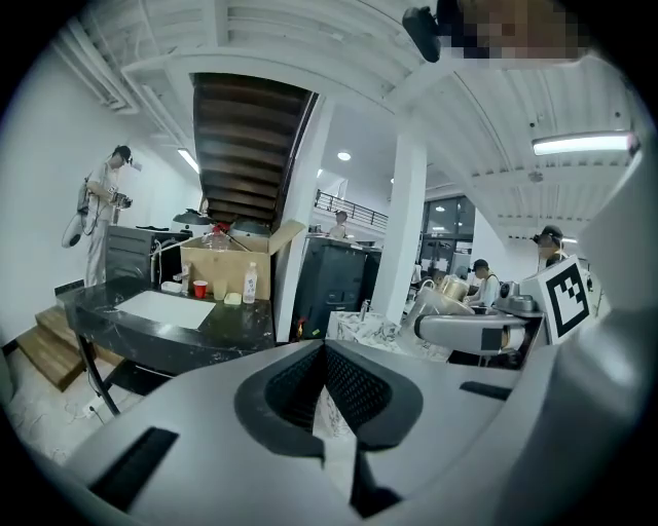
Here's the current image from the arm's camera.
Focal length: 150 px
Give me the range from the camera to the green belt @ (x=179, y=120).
Can't see any green belt
Point to a dark counter.
(x=231, y=324)
How far is pixel (x=388, y=243) to pixel (x=251, y=211)?
About 234 cm
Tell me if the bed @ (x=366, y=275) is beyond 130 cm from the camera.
Can't see any bed
